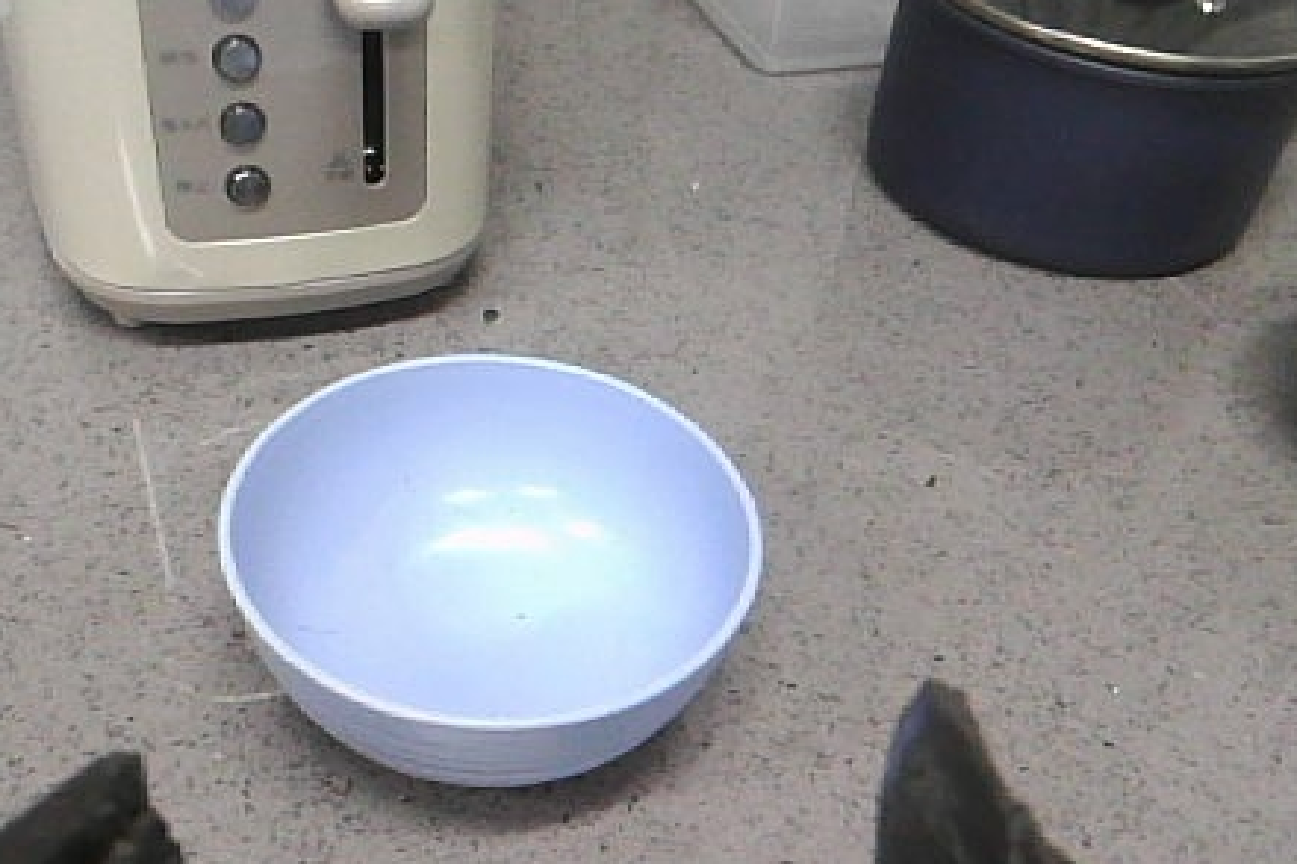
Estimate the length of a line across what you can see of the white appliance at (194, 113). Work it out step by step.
True span: about 14.5 cm
Edges: (19, 113), (490, 113)
Apparent span = 490 - 19 = 471 px
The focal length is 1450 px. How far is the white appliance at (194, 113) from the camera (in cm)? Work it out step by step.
Depth = focal length * true span / apparent span = 1450 * 14.5 / 471 = 44.6 cm
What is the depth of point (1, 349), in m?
0.483
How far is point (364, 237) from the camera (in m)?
0.475
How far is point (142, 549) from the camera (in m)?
0.422
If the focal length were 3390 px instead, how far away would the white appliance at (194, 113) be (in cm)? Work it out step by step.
Depth = focal length * true span / apparent span = 3390 * 14.5 / 471 = 104.4 cm
